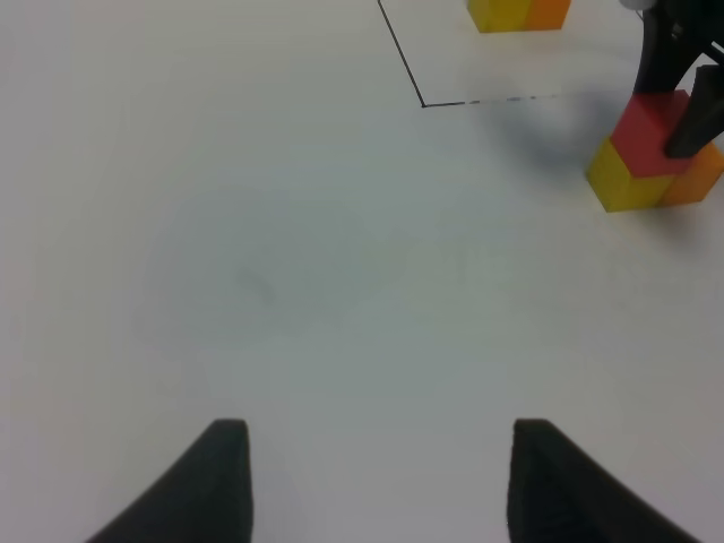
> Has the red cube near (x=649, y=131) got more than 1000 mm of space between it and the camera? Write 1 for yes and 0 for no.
0
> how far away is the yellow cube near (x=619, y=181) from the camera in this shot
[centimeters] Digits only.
47.2
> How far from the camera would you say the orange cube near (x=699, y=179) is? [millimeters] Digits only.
468
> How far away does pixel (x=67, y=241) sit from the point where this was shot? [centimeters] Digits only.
44.4
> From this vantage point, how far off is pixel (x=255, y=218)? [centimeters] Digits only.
46.3
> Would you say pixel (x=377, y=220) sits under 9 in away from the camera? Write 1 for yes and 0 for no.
0
